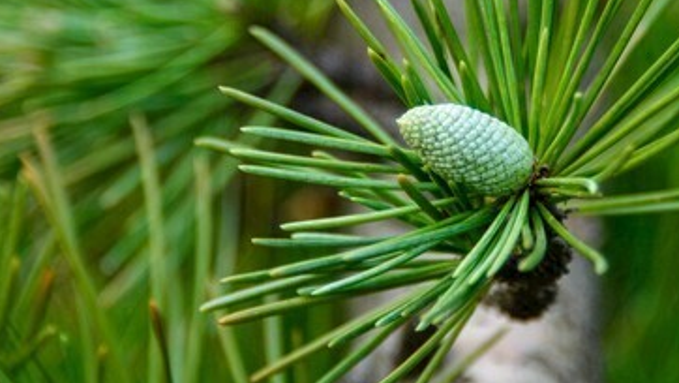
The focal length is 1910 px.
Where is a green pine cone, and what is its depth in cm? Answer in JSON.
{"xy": [467, 149], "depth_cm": 19.2}
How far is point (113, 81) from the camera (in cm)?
27.4
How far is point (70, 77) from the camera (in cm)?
27.3
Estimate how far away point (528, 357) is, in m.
0.250
